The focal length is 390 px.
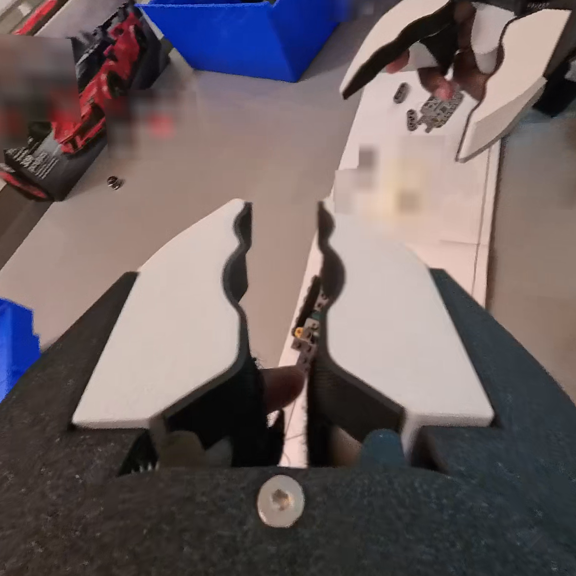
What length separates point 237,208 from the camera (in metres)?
0.118

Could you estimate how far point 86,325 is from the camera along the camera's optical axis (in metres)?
0.083

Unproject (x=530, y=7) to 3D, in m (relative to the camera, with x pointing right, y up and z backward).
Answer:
(0.138, 0.161, -0.202)

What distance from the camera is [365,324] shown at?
0.082 m

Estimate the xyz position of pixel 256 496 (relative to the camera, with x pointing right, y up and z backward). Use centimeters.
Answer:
(-0.4, -2.6, -5.5)

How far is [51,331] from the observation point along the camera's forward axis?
0.386 metres

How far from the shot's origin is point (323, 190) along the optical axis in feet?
1.123

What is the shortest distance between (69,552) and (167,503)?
0.45 inches

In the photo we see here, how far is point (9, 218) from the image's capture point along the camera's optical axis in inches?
19.59

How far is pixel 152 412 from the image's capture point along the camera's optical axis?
6.8 cm

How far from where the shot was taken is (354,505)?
0.054 meters

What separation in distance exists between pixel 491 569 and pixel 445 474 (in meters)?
0.011

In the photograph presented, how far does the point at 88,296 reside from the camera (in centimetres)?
38.8

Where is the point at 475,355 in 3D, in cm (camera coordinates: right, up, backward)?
(3.5, -1.1, -7.6)
